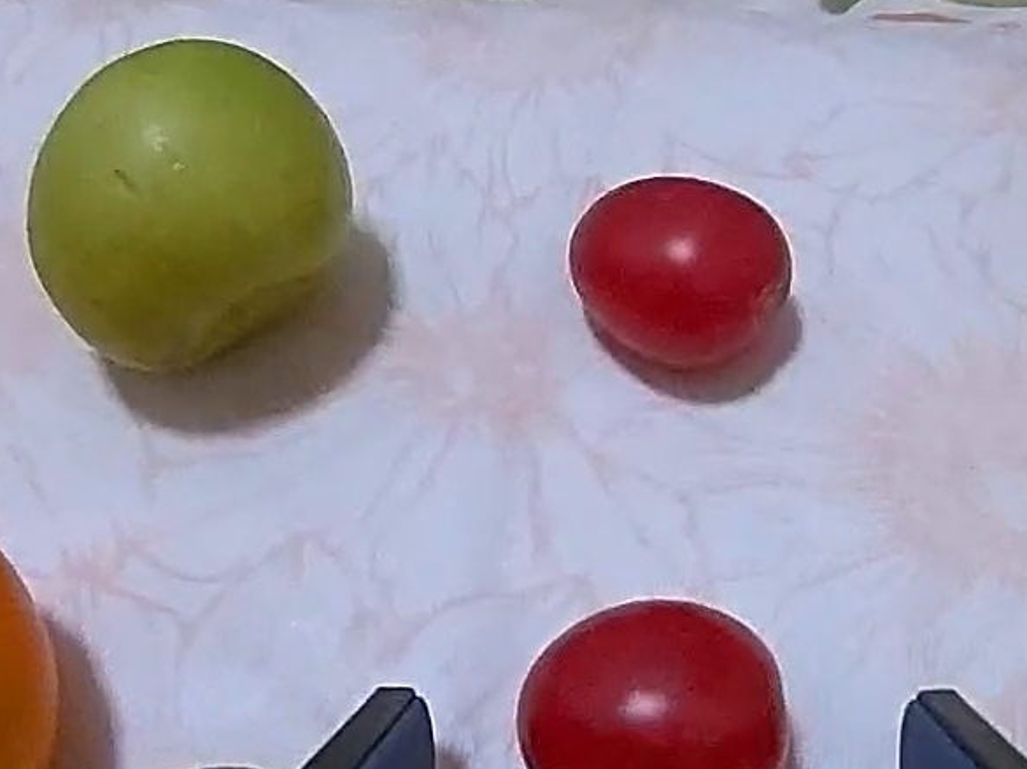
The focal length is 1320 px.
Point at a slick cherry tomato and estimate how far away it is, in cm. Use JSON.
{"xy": [649, 747], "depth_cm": 15.3}
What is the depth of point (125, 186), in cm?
18.3
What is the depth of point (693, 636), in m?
0.159
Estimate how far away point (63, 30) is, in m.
0.271
